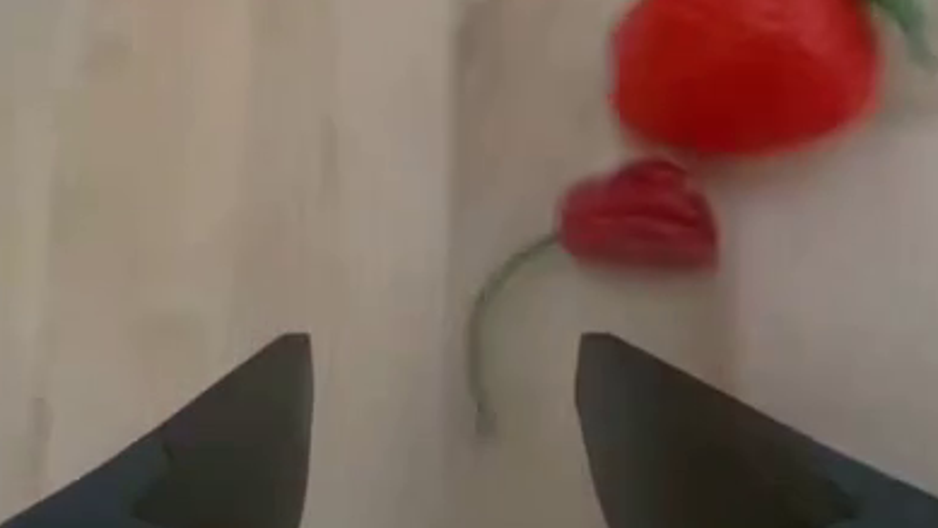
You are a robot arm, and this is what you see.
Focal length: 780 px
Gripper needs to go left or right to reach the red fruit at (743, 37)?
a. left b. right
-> b. right
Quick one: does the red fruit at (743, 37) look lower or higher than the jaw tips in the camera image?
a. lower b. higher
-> b. higher
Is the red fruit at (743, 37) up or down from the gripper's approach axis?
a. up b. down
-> a. up
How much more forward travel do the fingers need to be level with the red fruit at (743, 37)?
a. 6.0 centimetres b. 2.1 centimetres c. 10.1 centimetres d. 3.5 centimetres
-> b. 2.1 centimetres
